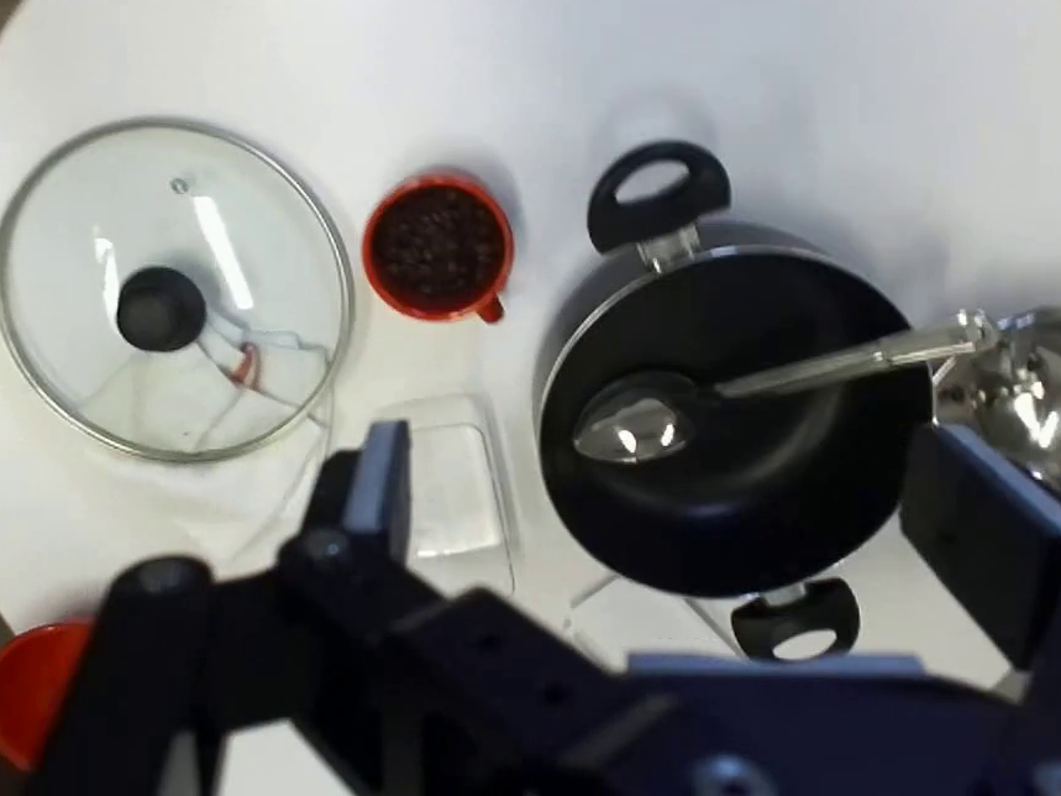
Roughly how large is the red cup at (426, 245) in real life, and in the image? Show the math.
True size ~ 9.5 cm
Endpoints: (362, 244), (513, 248)
Size in pixels = sqrt((513 - 362)**2 + (248 - 244)**2) = 151 px
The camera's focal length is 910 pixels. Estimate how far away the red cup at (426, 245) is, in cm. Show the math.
Distance from the camera = focal length * true size / size in pixels = 910 * 9.5 / 151 = 57.3 cm
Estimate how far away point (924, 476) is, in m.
0.157
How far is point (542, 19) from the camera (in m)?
0.573
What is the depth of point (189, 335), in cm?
60.7
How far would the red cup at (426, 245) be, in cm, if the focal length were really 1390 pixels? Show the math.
Distance from the camera = focal length * true size / size in pixels = 1390 * 9.5 / 151 = 87.5 cm
